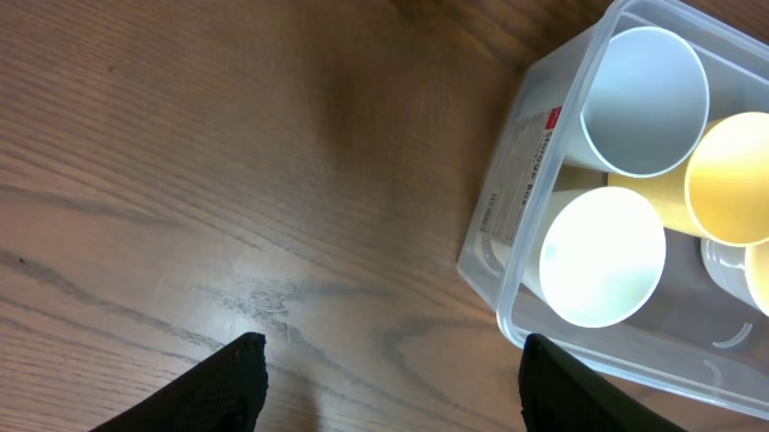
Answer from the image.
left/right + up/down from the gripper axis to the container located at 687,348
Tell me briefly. The gripper should go 25.9cm right and 17.5cm down.
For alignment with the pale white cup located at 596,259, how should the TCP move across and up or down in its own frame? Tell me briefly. Move 11.5cm right and 4.2cm down.
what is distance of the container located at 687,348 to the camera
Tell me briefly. Close to 33.2cm.
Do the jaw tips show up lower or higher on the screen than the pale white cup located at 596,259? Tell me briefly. In the picture, the jaw tips appear lower than the pale white cup located at 596,259.
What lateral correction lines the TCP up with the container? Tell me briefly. Roughly 25.9cm right for the container.
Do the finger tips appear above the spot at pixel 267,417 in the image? Yes.
